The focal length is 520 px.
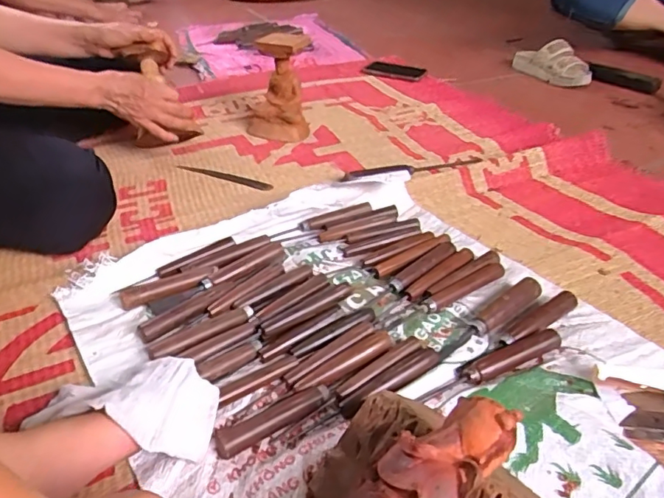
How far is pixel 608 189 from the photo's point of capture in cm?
80.6

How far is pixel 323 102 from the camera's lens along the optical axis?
1146mm

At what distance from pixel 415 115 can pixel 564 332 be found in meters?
0.653

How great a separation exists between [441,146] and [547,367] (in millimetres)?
532

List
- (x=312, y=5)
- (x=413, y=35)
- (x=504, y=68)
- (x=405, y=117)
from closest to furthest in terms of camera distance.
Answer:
(x=405, y=117) → (x=504, y=68) → (x=413, y=35) → (x=312, y=5)

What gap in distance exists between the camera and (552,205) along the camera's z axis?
765mm

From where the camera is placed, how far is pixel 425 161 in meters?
0.897

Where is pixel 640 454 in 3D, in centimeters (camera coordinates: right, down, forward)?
(24.6, 16.3, 41.6)

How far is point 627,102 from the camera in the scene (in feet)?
3.628

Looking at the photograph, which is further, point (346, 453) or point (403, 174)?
point (403, 174)

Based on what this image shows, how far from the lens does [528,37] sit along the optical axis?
4.887ft

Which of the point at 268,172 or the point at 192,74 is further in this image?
the point at 192,74

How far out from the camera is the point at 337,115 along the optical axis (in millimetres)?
1100

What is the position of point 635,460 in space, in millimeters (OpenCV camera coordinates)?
(240, 167, 412)

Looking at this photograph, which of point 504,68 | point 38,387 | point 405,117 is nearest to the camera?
point 38,387

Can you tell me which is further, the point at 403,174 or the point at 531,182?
the point at 531,182

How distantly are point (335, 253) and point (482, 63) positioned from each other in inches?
42.92

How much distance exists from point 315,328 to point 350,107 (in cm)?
70.9

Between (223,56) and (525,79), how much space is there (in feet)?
2.681

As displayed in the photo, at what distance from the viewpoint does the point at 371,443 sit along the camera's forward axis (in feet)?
1.307

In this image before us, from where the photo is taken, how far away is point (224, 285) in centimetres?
62.0

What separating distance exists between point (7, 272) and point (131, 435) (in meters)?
0.391

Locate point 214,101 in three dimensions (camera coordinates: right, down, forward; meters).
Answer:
(-0.262, -0.328, 1.161)
